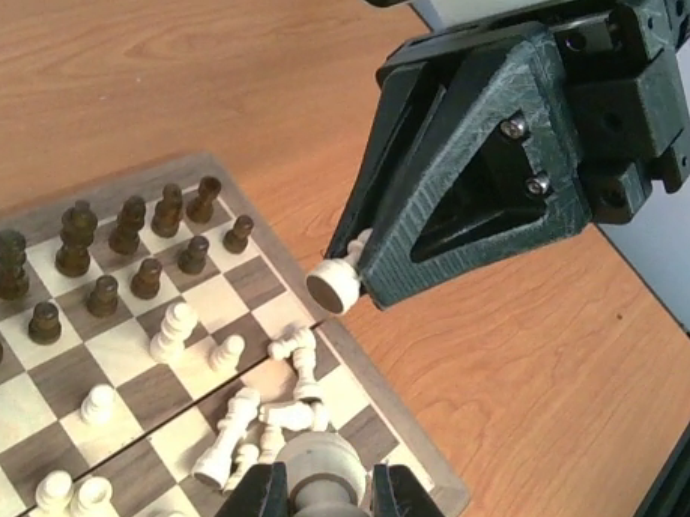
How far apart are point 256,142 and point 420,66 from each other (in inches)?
11.22

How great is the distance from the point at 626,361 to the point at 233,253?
1.234 feet

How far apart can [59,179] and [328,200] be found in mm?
194

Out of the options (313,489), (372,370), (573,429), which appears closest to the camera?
(313,489)

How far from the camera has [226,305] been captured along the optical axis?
349 millimetres

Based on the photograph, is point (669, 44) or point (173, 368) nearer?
point (669, 44)

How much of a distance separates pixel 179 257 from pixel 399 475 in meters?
0.286

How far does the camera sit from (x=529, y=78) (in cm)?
16.9

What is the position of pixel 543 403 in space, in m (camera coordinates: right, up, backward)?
(0.156, -0.114, -0.461)

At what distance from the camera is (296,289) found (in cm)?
37.9

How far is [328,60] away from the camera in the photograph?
56.0cm

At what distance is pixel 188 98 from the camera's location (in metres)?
0.456

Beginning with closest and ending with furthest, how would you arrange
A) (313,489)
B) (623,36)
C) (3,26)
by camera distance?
(313,489) < (623,36) < (3,26)

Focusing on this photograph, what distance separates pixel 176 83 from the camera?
45.9 cm

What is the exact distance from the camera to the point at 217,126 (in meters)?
0.455

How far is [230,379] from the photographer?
0.328m

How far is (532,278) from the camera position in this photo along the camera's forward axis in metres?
0.533

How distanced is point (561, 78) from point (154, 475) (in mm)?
248

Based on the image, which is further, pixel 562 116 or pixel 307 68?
pixel 307 68

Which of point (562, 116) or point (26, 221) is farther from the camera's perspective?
point (26, 221)

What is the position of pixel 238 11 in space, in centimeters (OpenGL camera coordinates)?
(-9.7, 22.3, -53.8)

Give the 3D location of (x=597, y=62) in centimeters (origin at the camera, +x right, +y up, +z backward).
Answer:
(7.3, 5.7, -17.5)

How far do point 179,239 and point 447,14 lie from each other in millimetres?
215
